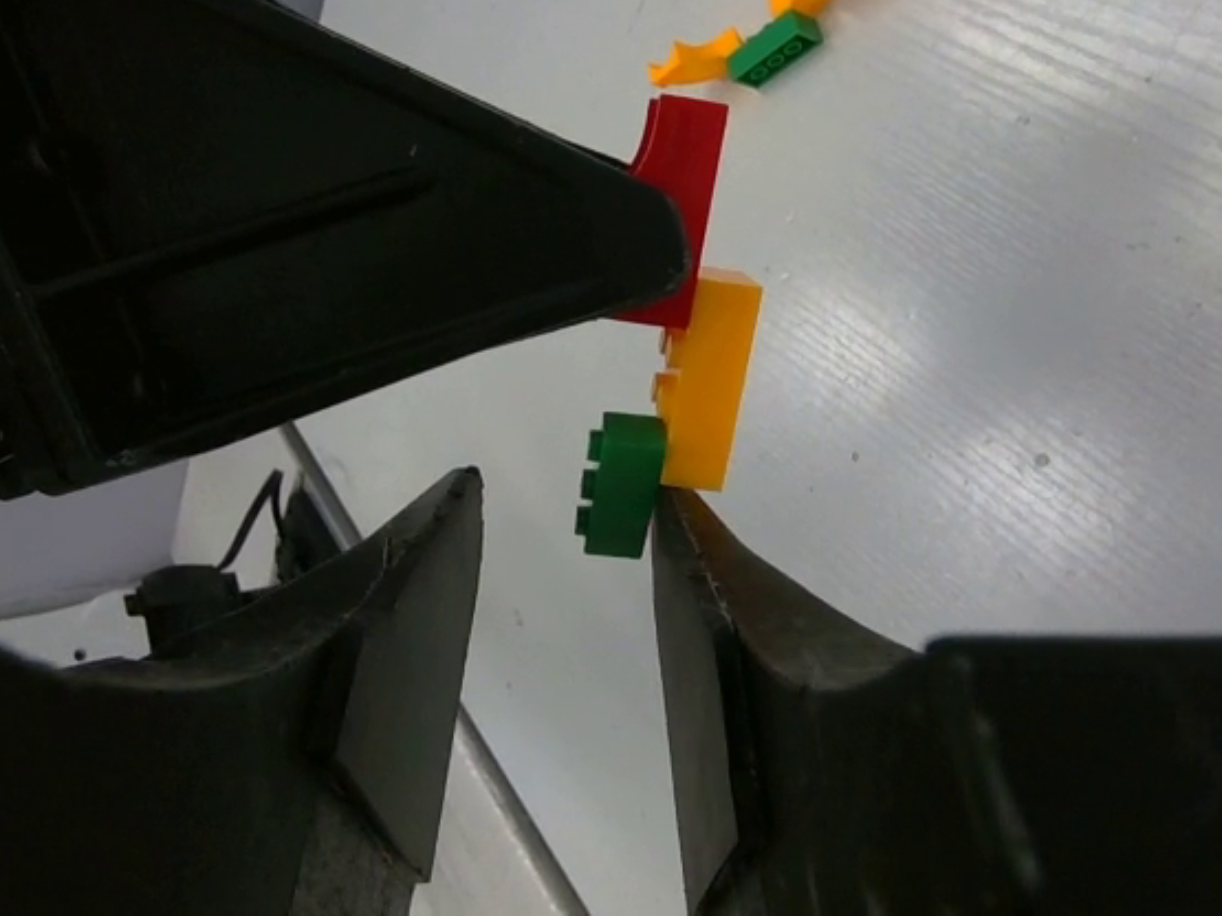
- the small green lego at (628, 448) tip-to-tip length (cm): 2
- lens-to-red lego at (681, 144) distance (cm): 12
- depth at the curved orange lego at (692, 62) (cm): 32
